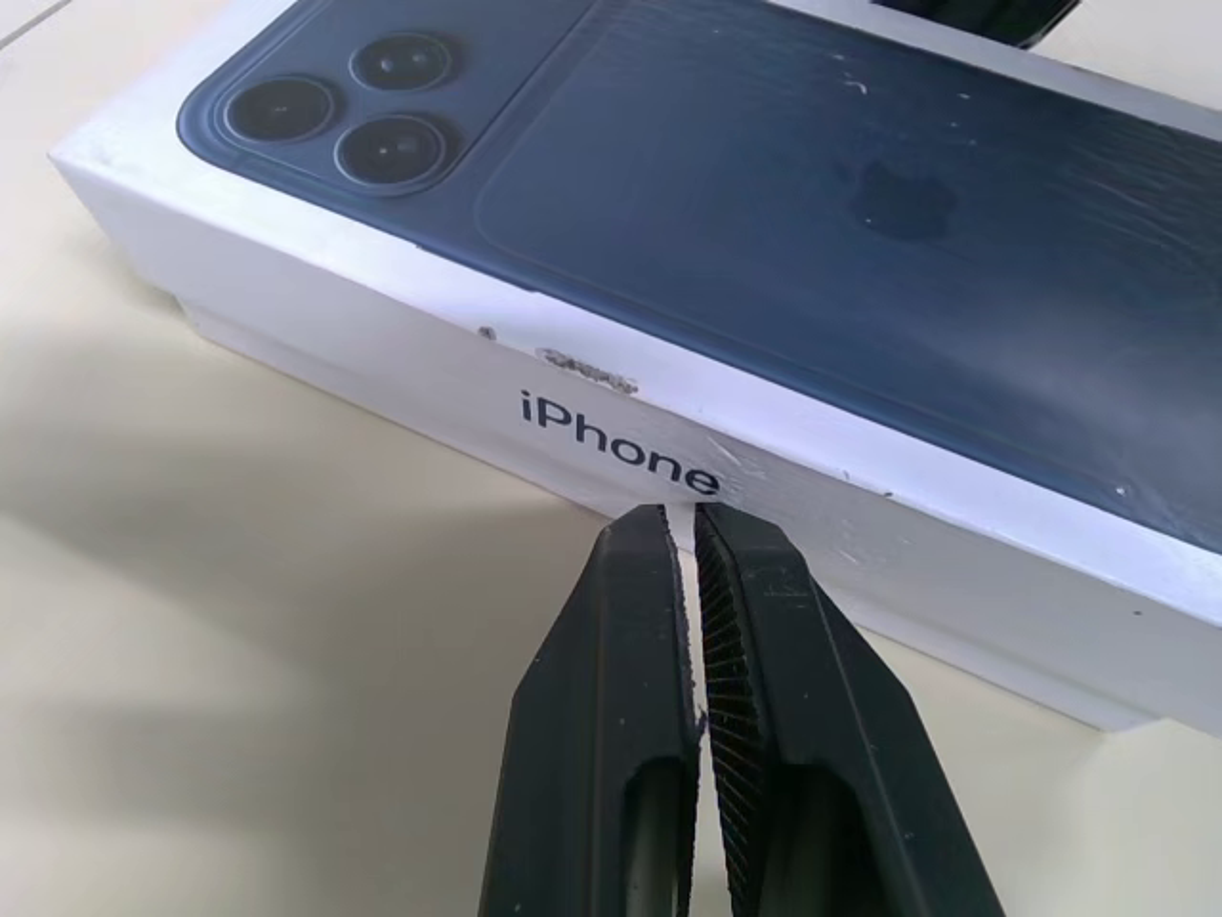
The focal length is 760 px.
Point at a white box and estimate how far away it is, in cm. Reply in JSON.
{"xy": [1051, 597], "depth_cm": 8.7}
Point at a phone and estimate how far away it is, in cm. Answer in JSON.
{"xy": [969, 256], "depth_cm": 10.2}
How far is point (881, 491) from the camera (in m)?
0.084
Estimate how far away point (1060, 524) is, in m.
0.083
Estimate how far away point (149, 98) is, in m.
0.107
